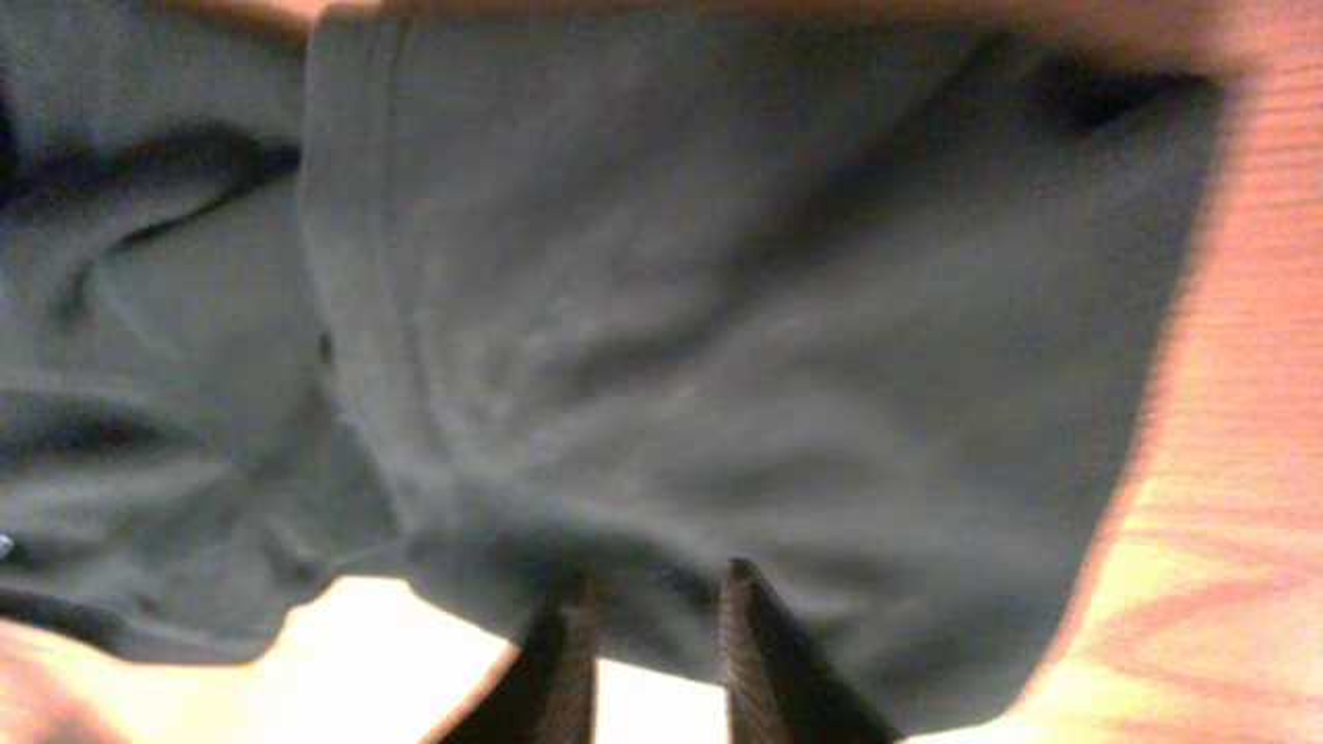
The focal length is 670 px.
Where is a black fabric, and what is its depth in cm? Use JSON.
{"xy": [747, 261], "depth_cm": 15.0}
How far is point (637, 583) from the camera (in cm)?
20.8
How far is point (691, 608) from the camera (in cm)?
20.9
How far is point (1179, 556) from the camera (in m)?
0.183
